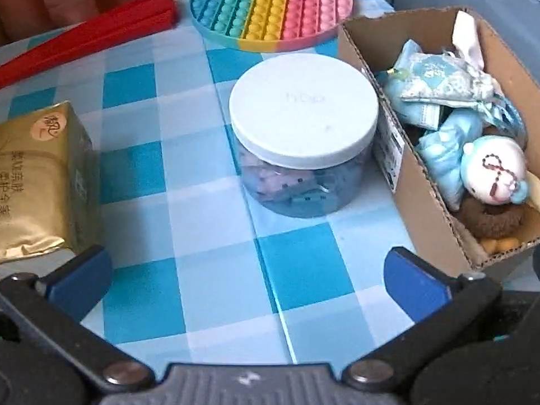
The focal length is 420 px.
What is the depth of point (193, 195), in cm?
31.5
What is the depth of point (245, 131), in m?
0.260
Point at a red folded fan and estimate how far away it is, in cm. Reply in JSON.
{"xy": [74, 44], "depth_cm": 44.3}
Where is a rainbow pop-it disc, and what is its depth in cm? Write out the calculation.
Location: (273, 5)
Edge pixels: (189, 7), (353, 7)
Size in pixels = 353 - 189 = 164 px
True size ~ 19.4 cm
Depth = focal length * true size / size in pixels = 420 * 19.4 / 164 = 49.7 cm
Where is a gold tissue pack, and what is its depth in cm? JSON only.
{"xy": [21, 184], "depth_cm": 25.2}
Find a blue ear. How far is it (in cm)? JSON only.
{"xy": [519, 192], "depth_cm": 22.4}
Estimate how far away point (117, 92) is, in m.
0.402
